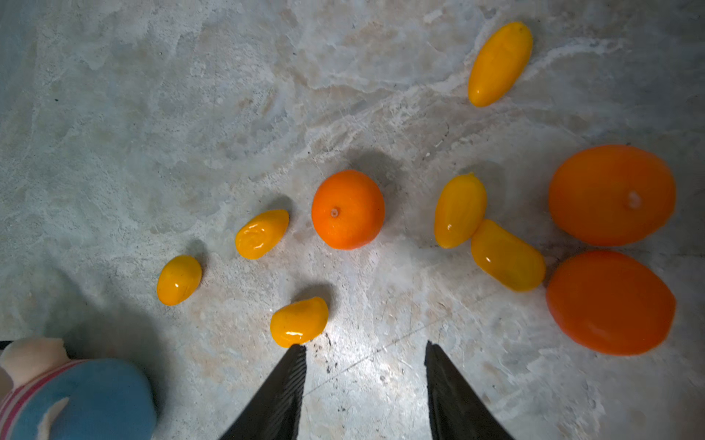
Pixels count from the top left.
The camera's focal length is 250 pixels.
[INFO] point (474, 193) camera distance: 12.4 cm
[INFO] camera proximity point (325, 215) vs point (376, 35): point (325, 215)
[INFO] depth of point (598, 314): 10.7 cm
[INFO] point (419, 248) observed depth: 15.1 cm
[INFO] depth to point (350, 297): 16.3 cm
